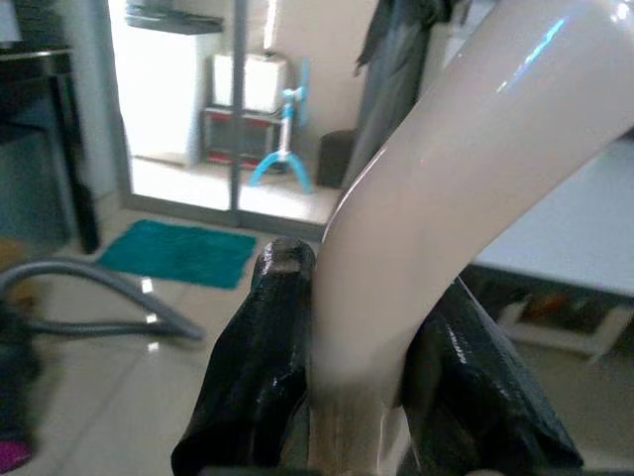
### Estimate how far from the lens the spot at (243, 38) is.
The range from the camera to the spot at (243, 38) is 1236 millimeters.

### depth from camera for the spot at (39, 456)
The spot at (39, 456) appears at a camera distance of 819 millimeters.

### Say the depth of the spot at (93, 401).
Judging by eye, the spot at (93, 401) is 892 millimeters from the camera.

### ok so the spot at (363, 400) and the spot at (110, 443), which one is further away from the camera in this shot
Given the spot at (363, 400) and the spot at (110, 443), the farther one from the lens is the spot at (110, 443).

### What depth does the camera see the spot at (99, 395) at?
The estimated depth of the spot at (99, 395) from the camera is 902 millimeters.

### What's the depth of the spot at (97, 453) in this frame?
From the viewpoint of this photo, the spot at (97, 453) is 825 millimeters away.

